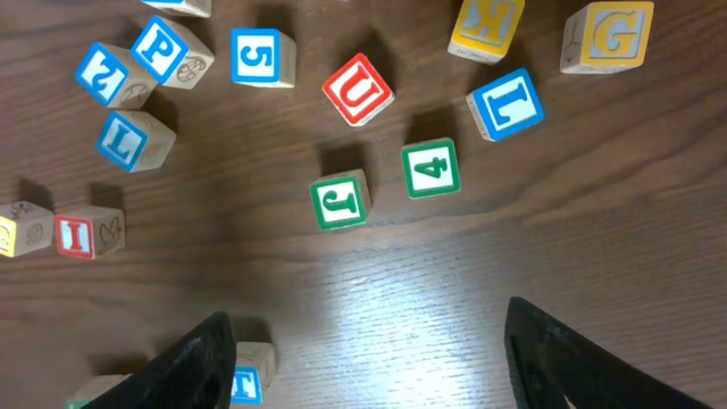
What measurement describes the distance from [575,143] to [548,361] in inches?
7.44

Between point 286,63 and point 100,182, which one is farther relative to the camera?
point 100,182

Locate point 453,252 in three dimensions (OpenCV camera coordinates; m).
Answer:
(0.064, 0.034, 0.250)

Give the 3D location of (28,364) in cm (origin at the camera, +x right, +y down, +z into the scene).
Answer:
(-30.2, 14.7, 33.4)

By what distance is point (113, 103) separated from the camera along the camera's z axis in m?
0.24

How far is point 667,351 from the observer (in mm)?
241

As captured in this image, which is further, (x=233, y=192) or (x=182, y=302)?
(x=182, y=302)

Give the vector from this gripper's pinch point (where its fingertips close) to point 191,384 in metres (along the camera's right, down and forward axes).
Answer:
(-0.034, 0.002, -0.021)

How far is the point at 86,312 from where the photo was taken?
0.31 metres

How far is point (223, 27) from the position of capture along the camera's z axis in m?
0.24

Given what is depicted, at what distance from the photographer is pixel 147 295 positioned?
0.977 ft

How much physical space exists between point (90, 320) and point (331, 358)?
21.2 cm

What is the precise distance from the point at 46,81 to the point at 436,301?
0.33 m

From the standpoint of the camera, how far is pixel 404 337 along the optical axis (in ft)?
0.88

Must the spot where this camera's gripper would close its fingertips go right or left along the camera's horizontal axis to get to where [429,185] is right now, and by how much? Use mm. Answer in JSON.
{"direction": "right", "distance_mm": 41}

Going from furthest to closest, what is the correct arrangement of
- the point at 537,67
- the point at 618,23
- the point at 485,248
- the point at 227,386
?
1. the point at 485,248
2. the point at 537,67
3. the point at 618,23
4. the point at 227,386

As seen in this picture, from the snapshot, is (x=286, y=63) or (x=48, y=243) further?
(x=48, y=243)

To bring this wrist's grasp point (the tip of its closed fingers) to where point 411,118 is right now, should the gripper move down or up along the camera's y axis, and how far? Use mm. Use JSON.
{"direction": "up", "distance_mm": 89}

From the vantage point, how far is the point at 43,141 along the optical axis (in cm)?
28.3

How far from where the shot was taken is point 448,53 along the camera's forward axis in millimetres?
225

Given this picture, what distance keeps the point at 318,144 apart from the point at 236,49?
0.248ft

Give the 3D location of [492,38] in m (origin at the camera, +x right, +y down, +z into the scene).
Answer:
(0.069, -0.086, 0.192)

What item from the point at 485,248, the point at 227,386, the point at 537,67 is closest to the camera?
the point at 227,386

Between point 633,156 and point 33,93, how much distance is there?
41.9cm

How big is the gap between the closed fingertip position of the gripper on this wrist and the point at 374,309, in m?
0.18

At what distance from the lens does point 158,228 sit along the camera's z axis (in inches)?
11.14

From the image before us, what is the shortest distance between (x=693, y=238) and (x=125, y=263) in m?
0.40
